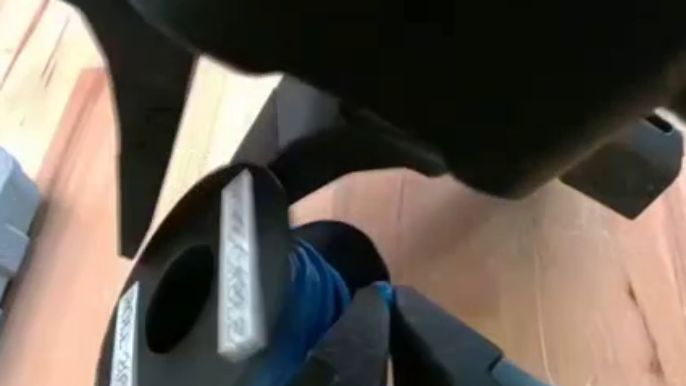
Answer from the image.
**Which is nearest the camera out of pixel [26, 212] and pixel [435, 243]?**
pixel [435, 243]

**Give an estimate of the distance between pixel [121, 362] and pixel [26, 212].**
~9.6 centimeters

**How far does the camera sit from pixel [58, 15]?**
~25.9 centimeters

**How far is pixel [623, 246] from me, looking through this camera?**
~14.2 centimeters

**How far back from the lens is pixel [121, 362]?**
~11.9 centimeters

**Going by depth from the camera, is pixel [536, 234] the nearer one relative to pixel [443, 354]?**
no

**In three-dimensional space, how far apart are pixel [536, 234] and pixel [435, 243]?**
~2.9 centimeters

